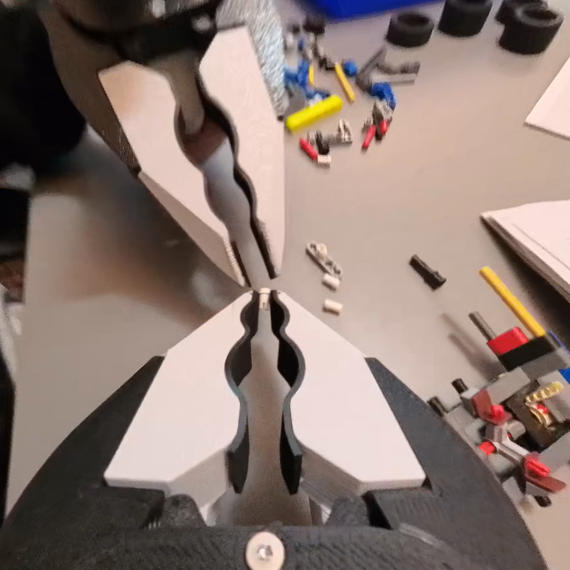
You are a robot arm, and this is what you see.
- Depth estimate for the point at (85, 257), please. In meters, please.
- approximately 0.208 m
- Camera distance of the point at (4, 198) in meters?
- approximately 0.264 m
- Check if the point at (128, 119) is closer to camera than the point at (420, 484).
- no
- From the camera's viewpoint, is the point at (367, 297) closer in than the point at (499, 44)?
- yes
- How much distance separates the camera from the point at (291, 122) in meters?
- approximately 0.279 m
- Compute the norm of the vector from the point at (499, 44) to the point at (367, 297). In meters, please.
- approximately 0.333 m
